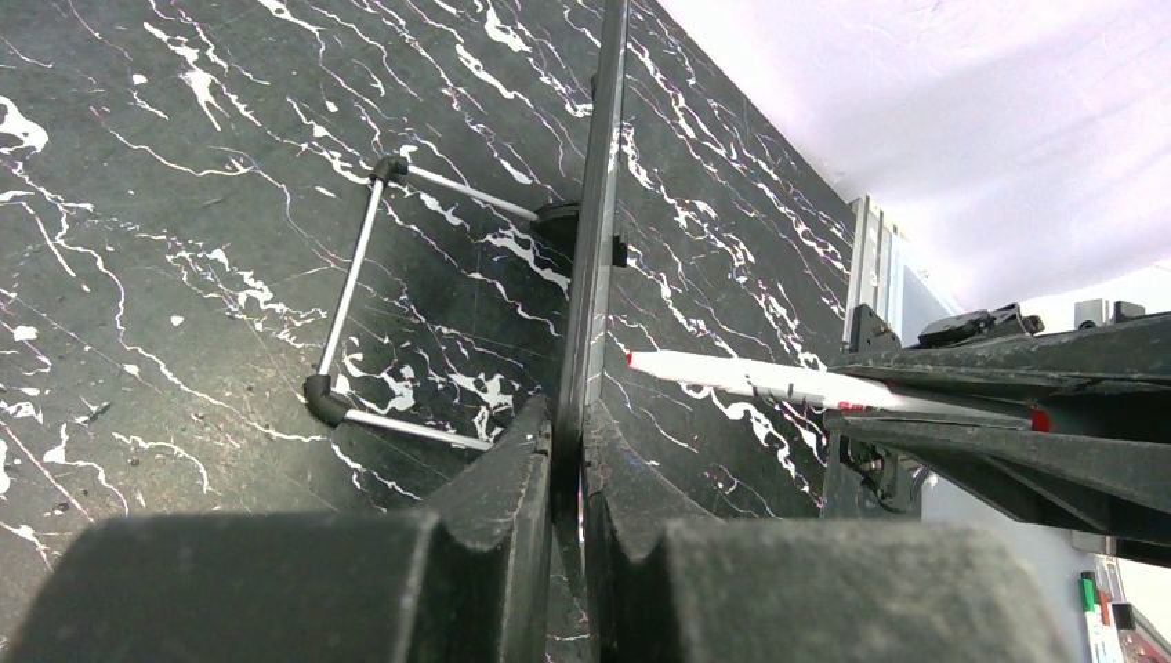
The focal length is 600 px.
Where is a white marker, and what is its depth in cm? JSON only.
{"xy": [738, 376], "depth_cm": 16.5}
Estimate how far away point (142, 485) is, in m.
0.226
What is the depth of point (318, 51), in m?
0.348
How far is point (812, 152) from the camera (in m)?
0.706
